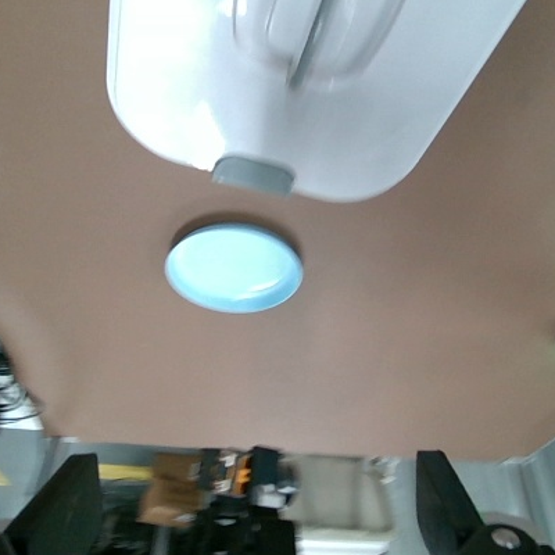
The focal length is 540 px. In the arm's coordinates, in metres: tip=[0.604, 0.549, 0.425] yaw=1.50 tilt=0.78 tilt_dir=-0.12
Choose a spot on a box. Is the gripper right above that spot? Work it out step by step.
Box: pixel (305, 56)
Going straight down, the gripper lands at: (290, 22)
Error right in the picture: about 0.011 m
Error up in the picture: about -0.022 m
Picture right, in the arm's axes = (cos(yaw), sin(yaw)) = (cos(1.50), sin(1.50)) = (0.071, 0.997)
Picture up, in the arm's axes = (-sin(yaw), cos(yaw)) = (-0.997, 0.071)
Move = error right * picture right + error up * picture up = 0.011 * (0.071, 0.997) + (-0.022) * (-0.997, 0.071) = (0.023, 0.009) m
New position = tip + move = (0.604, 0.549) + (0.023, 0.009) = (0.627, 0.558) m
Distance to move = sqrt(0.023^2 + 0.009^2) = 0.025 m
Lined up (within 0.02 m)? 0.025 >= 0.02, so no
